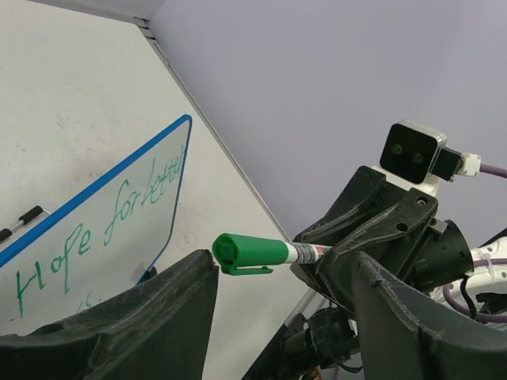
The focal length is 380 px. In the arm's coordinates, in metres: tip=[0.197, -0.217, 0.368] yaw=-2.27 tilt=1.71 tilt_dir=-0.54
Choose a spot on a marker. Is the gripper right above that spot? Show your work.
Marker: pixel (242, 253)
Where the gripper would land: (276, 261)
Offset right in the image: about -0.018 m
Offset up in the image: about -0.010 m (measured in the arm's xy plane; from this camera angle, the point appears above the landing spot)
Image right, in the arm's axes = (cos(yaw), sin(yaw)) = (cos(-2.27), sin(-2.27)) = (-0.644, -0.765)
Image up, in the arm's axes = (-sin(yaw), cos(yaw)) = (0.765, -0.644)
Move = offset right * image right + offset up * image up = -0.018 * (-0.644, -0.765) + (-0.010) * (0.765, -0.644) = (0.004, 0.020) m
Target = tip + move = (0.197, -0.217) + (0.004, 0.020) = (0.201, -0.197) m
Distance to move = sqrt(0.004^2 + 0.020^2) = 0.02040 m
Lined up (within 0.02 m)? 0.02040 >= 0.02, so no
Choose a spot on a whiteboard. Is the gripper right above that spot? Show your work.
Whiteboard: pixel (82, 257)
Where the gripper would land: (276, 261)
Offset right in the image: about -0.028 m
Offset up in the image: about 0.108 m
Image right, in the arm's axes = (cos(yaw), sin(yaw)) = (cos(-2.27), sin(-2.27)) = (-0.644, -0.765)
Image up, in the arm's axes = (-sin(yaw), cos(yaw)) = (0.765, -0.644)
Move = offset right * image right + offset up * image up = -0.028 * (-0.644, -0.765) + 0.108 * (0.765, -0.644) = (0.101, -0.048) m
Target = tip + move = (0.197, -0.217) + (0.101, -0.048) = (0.298, -0.265) m
Distance to move = sqrt(0.101^2 + (-0.048)^2) = 0.112 m
Lined up (within 0.02 m)? 0.112 >= 0.02, so no
